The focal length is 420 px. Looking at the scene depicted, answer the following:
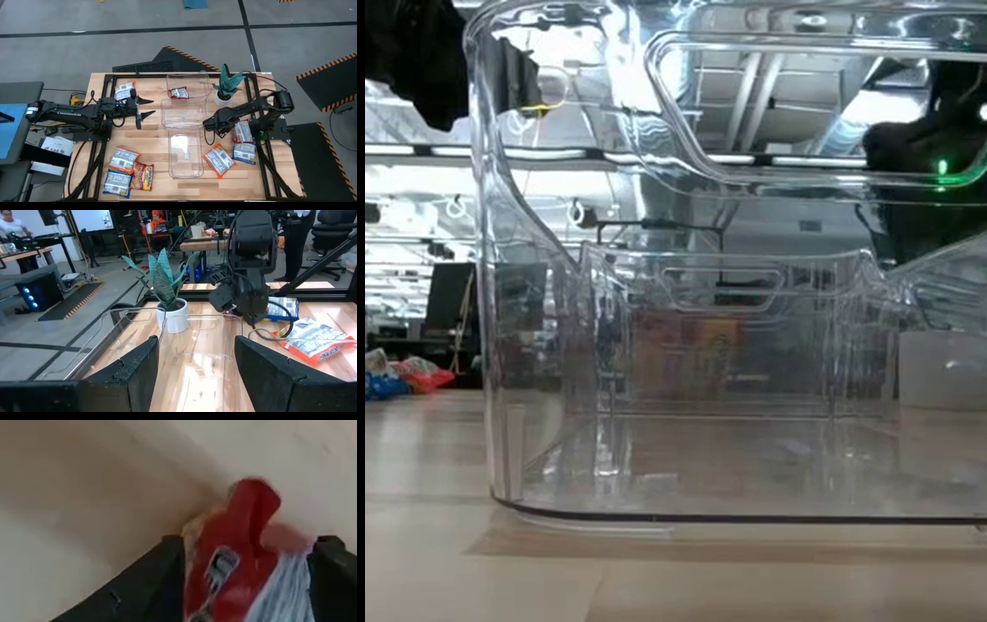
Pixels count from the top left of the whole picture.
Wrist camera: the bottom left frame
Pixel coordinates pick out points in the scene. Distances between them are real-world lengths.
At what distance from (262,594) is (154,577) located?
0.140 feet

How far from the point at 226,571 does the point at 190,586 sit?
1.0 centimetres

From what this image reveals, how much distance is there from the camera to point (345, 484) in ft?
0.414

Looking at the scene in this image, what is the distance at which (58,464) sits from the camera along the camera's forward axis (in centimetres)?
8.8

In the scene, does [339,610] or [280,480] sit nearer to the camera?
[339,610]

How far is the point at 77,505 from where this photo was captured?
0.094 metres

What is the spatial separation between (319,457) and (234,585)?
4.5 cm

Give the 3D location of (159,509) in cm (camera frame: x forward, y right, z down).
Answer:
(10.4, -0.4, -0.3)

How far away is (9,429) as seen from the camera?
81 millimetres

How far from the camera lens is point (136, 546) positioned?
0.105 metres

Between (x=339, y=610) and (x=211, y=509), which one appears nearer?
(x=339, y=610)

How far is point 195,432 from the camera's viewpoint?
9.7cm

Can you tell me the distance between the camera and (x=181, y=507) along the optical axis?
10.6 centimetres

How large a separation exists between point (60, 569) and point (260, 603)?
0.171ft

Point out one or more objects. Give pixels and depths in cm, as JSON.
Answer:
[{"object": "crinkly red-and-white noodle packet", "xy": [235, 603], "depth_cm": 10.9}]

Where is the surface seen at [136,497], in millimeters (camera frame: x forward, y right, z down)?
(99, -10, -6)

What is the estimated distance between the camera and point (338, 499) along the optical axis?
0.128m
